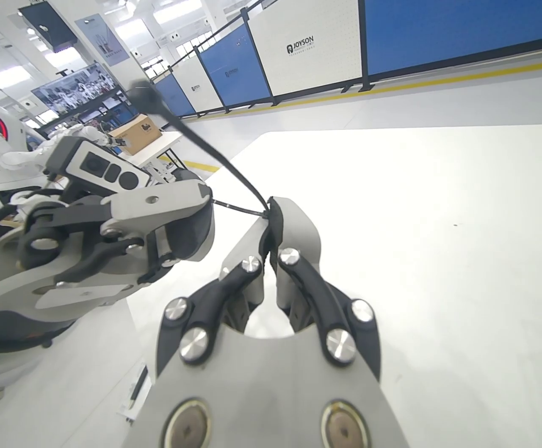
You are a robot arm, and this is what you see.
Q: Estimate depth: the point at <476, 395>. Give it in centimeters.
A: 14.1 cm
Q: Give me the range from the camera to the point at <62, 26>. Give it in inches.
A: 134.0 in
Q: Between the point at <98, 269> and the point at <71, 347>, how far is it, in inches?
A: 76.0 in
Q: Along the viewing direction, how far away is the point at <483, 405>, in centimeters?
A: 13.7 cm
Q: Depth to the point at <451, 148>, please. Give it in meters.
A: 0.307 m
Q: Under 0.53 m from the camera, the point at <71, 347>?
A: No
